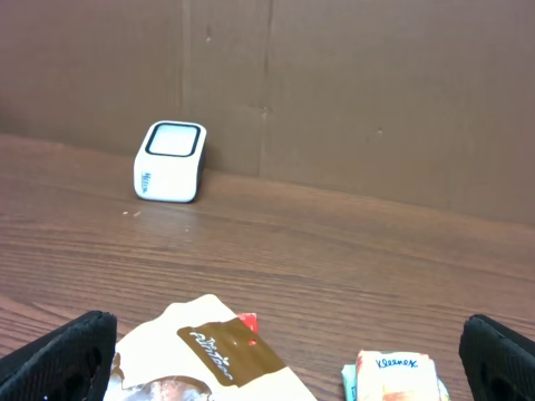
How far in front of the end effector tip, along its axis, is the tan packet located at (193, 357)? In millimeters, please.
Still 121 mm.
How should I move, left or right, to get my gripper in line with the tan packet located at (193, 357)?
Pretty sure it's left.
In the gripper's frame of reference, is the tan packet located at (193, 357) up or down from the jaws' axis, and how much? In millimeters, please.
It's 145 mm down in the gripper's frame.
